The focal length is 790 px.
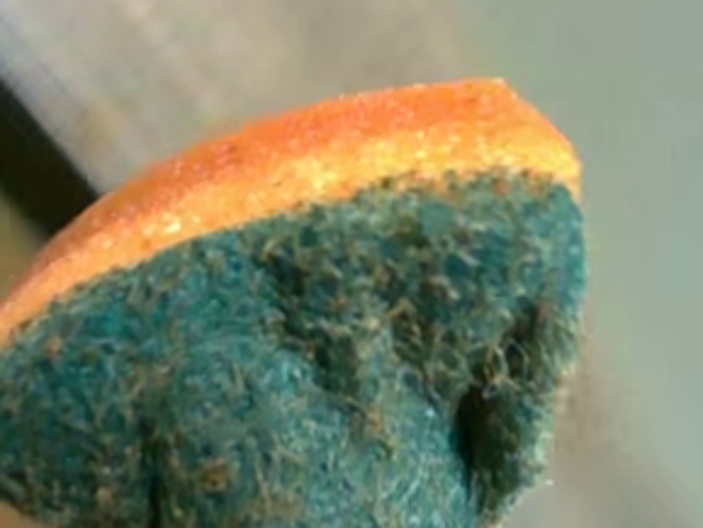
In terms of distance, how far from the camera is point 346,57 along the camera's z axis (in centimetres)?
40.5

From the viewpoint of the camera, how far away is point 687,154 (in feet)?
1.467

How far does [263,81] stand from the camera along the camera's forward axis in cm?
36.2

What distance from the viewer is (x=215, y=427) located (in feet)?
0.217

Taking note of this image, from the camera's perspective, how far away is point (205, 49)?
0.339 m

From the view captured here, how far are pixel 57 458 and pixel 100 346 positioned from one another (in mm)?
11

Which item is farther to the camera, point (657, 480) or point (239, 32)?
point (657, 480)

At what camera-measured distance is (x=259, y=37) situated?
14.26 inches

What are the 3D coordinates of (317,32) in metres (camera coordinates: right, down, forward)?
(-0.016, -0.114, 0.392)

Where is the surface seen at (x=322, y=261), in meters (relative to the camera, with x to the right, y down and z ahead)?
(-0.002, 0.000, 0.067)

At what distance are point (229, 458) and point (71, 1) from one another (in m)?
0.272

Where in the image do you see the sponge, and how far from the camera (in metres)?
(278, 366), 0.067 metres

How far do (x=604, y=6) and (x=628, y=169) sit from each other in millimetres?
105

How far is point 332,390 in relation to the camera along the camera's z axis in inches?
2.67

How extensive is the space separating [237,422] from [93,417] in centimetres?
1.3

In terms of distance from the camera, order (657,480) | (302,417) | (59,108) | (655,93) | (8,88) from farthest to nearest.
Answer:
(657,480)
(655,93)
(59,108)
(8,88)
(302,417)

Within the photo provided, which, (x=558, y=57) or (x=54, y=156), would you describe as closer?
(x=54, y=156)

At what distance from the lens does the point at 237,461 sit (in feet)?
0.215
